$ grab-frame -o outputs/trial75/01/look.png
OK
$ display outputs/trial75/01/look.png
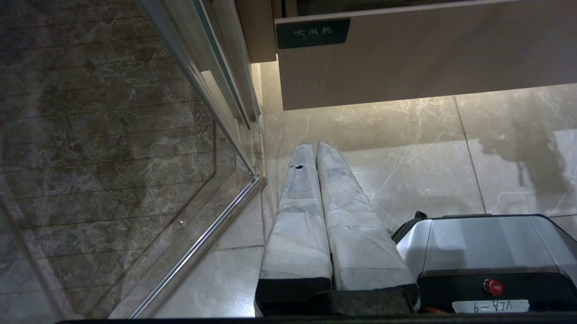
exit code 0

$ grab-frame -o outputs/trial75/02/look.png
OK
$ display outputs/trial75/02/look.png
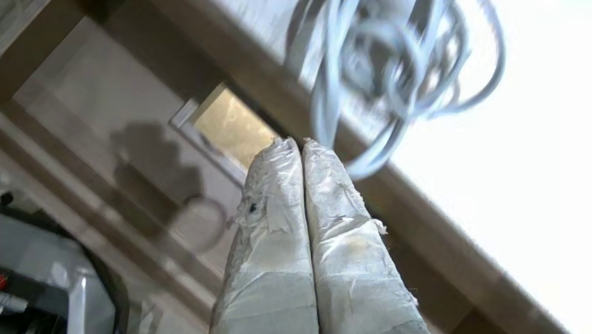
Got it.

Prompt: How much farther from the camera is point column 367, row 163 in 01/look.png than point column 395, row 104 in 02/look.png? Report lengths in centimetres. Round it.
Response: 52 cm

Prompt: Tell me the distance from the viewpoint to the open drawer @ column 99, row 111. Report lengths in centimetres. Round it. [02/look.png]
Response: 77 cm

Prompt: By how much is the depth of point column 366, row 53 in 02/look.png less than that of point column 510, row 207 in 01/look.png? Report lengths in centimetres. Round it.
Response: 50 cm

